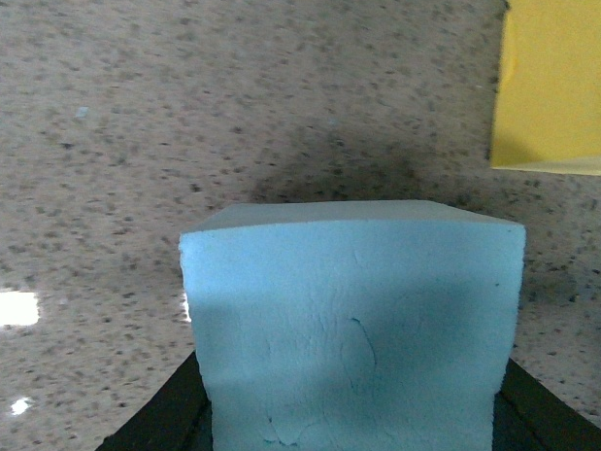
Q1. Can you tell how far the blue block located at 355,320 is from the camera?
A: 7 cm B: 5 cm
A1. A

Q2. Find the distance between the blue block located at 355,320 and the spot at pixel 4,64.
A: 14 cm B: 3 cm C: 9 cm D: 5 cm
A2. A

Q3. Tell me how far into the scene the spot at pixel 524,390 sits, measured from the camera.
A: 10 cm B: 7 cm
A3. B

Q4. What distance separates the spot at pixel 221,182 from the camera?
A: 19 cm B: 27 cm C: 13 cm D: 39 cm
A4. C

